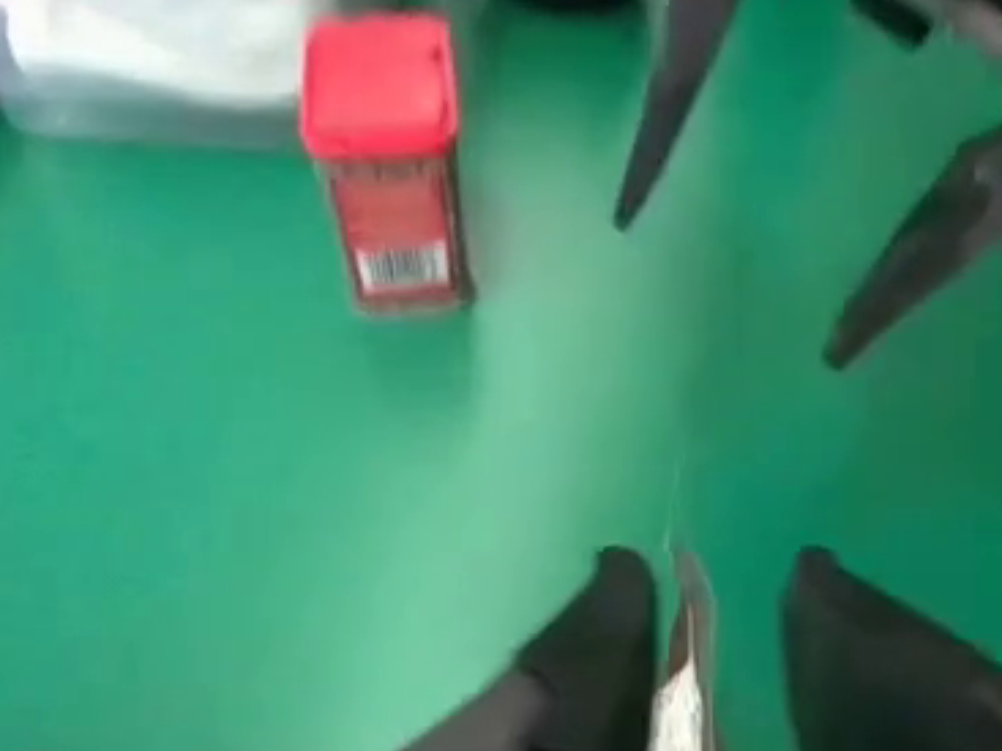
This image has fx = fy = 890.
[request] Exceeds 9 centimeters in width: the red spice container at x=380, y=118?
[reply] nope
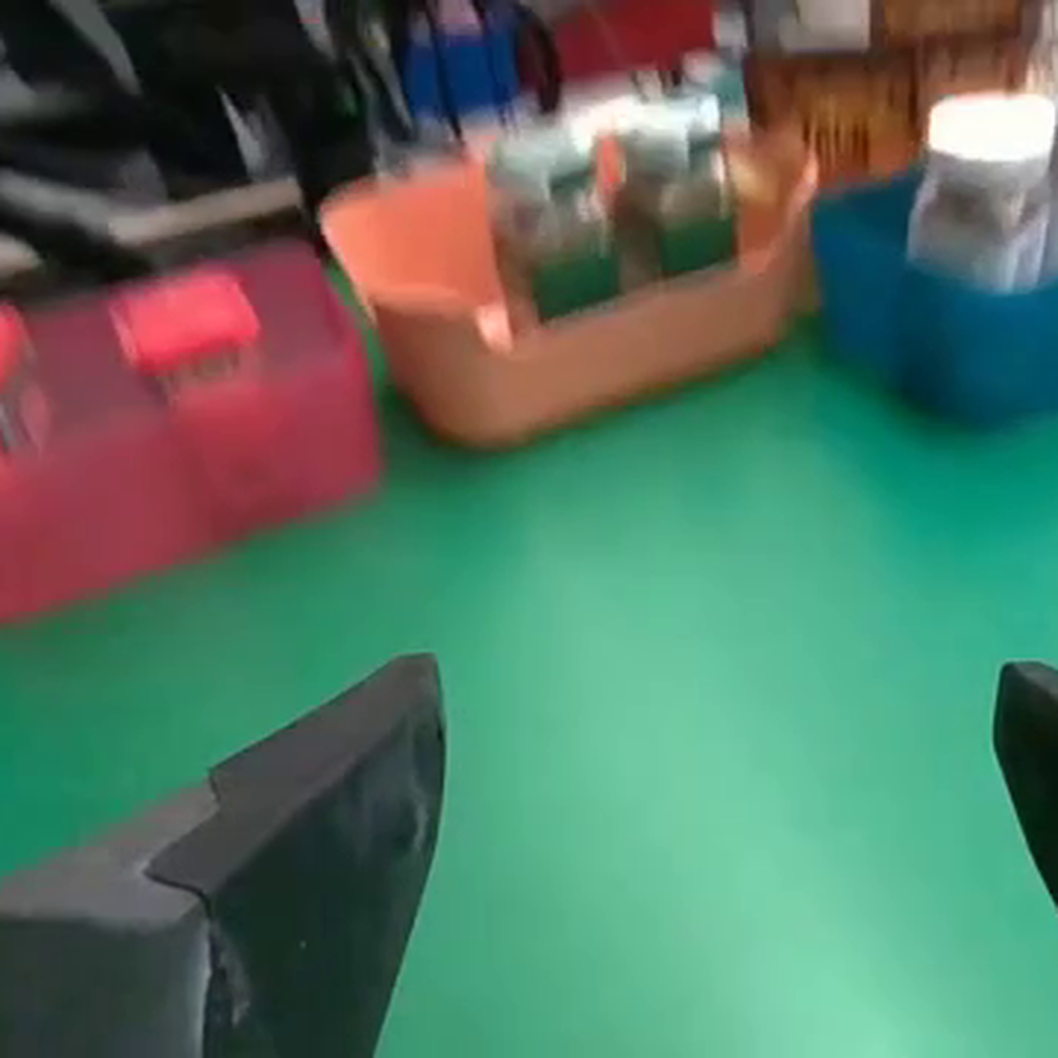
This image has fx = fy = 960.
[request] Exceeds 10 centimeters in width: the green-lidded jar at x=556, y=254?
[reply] nope
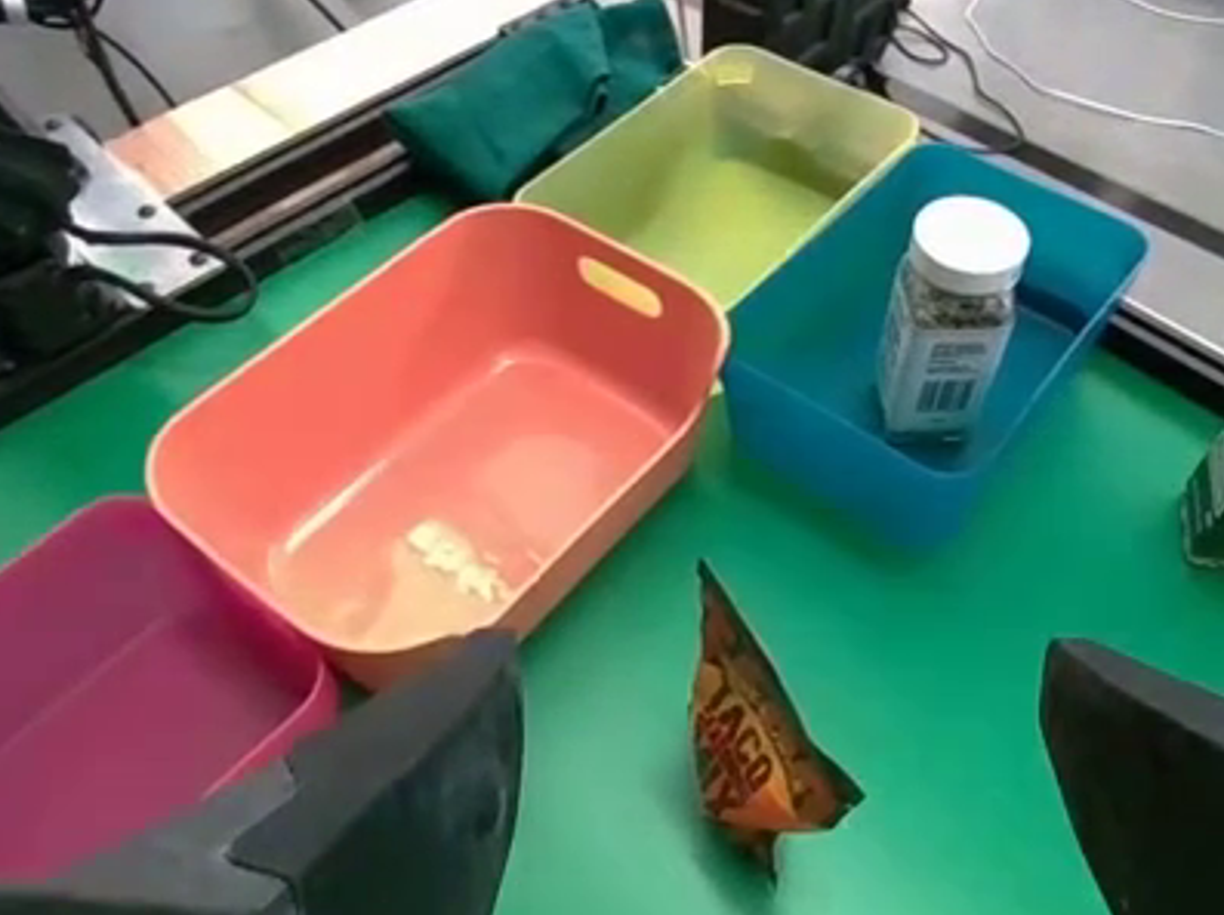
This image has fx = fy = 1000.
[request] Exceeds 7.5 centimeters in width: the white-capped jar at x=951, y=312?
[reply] nope
